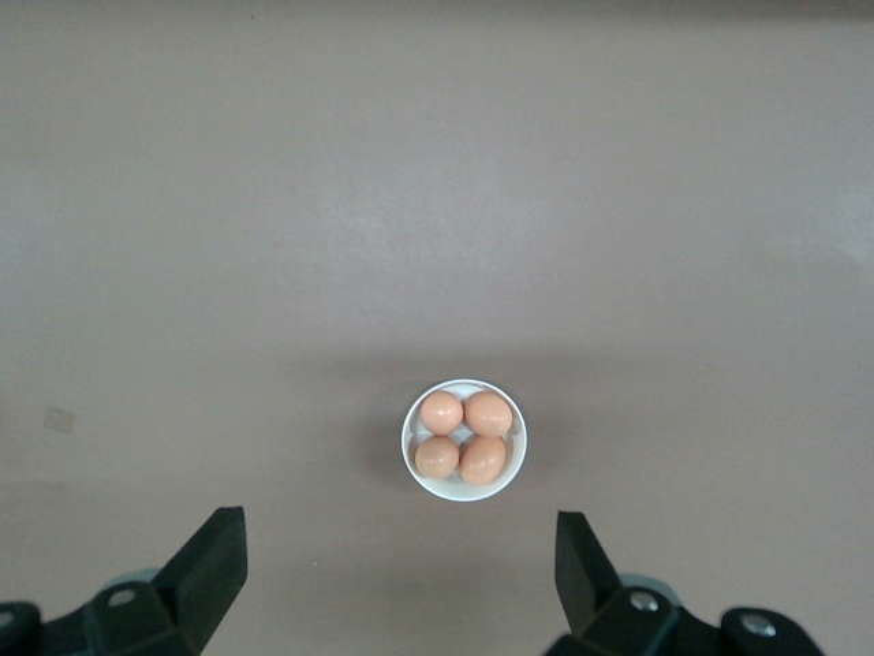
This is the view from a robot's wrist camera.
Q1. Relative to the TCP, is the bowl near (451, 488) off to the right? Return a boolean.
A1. true

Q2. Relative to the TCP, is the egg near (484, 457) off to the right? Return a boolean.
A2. true

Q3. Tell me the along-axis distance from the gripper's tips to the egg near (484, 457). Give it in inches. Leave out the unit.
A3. 13

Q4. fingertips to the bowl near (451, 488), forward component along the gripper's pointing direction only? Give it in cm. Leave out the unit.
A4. 34

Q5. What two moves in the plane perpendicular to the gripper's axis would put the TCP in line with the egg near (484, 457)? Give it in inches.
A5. right: 2, down: 4

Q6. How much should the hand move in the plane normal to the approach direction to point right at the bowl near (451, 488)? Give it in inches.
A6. right: 1, down: 5

